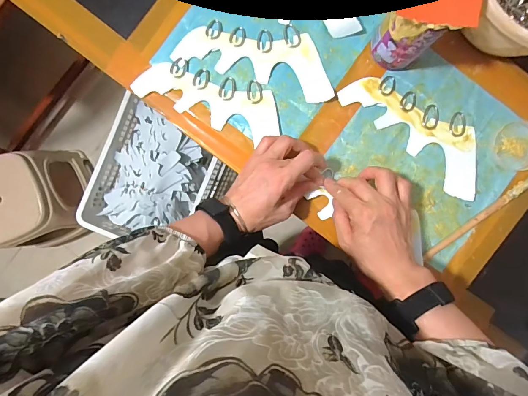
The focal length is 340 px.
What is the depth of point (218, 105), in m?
0.446
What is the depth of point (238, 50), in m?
0.447
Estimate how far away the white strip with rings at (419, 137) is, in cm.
44.4
